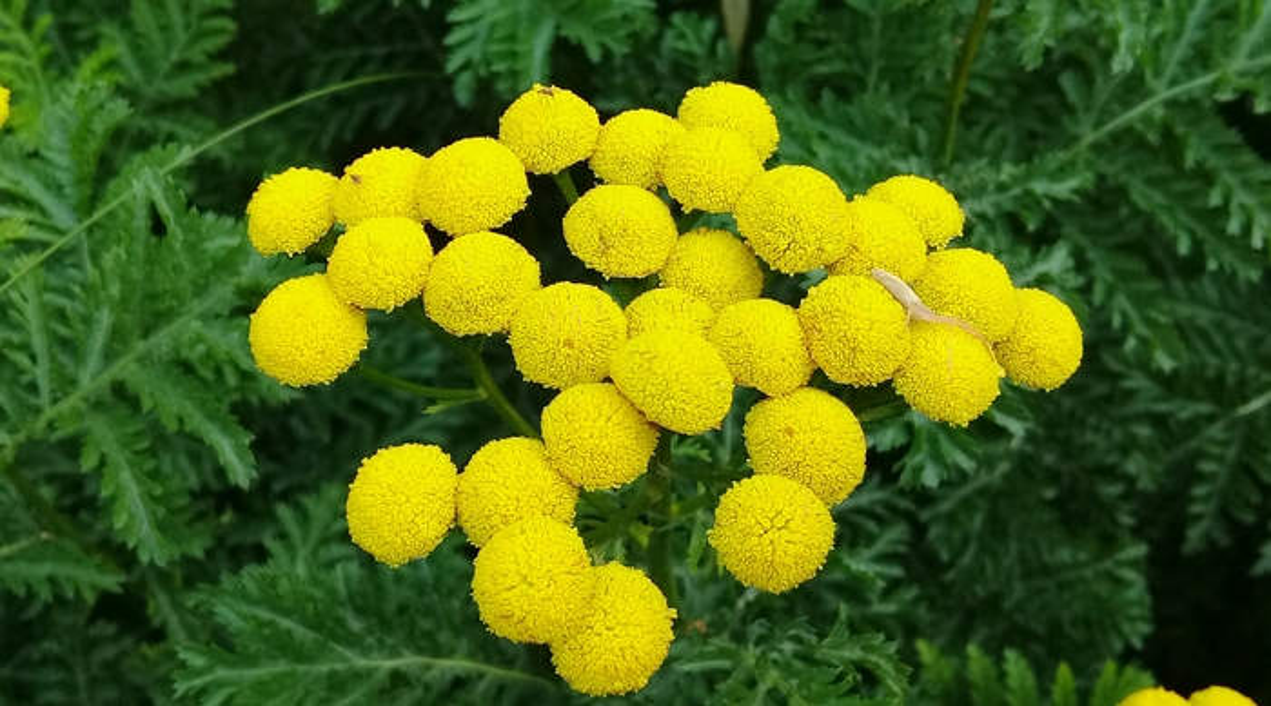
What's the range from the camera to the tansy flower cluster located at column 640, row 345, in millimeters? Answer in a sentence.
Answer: The range from the camera to the tansy flower cluster located at column 640, row 345 is 140 millimeters.
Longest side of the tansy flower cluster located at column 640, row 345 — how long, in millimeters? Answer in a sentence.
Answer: The length of the tansy flower cluster located at column 640, row 345 is about 68 millimeters.
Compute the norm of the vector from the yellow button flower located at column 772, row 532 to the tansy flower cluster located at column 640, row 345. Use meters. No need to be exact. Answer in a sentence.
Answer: The distance from the yellow button flower located at column 772, row 532 to the tansy flower cluster located at column 640, row 345 is 0.02 meters.
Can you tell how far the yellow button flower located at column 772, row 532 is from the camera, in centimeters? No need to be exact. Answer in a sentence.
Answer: The camera sees the yellow button flower located at column 772, row 532 at a depth of 14 centimeters.
